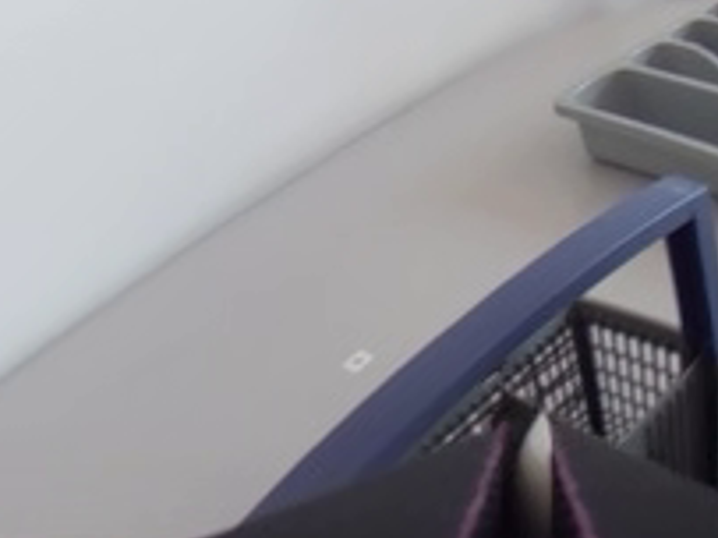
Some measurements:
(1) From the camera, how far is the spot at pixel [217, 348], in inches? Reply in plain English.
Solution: From where the picture was taken, the spot at pixel [217, 348] is about 24.2in away.
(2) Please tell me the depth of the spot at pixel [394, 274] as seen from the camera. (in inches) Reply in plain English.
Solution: The depth of the spot at pixel [394, 274] is 24.5in.
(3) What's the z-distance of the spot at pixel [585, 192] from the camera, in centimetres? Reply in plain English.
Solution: In camera coordinates, the spot at pixel [585, 192] has a depth of 63.4cm.
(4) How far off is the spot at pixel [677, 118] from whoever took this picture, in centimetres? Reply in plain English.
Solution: Looking through the camera, the spot at pixel [677, 118] is about 64.3cm away.
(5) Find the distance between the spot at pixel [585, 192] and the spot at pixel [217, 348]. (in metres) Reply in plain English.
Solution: A string stretched from the spot at pixel [585, 192] to the spot at pixel [217, 348] would measure 0.320m.
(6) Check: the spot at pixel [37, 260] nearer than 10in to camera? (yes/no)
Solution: no
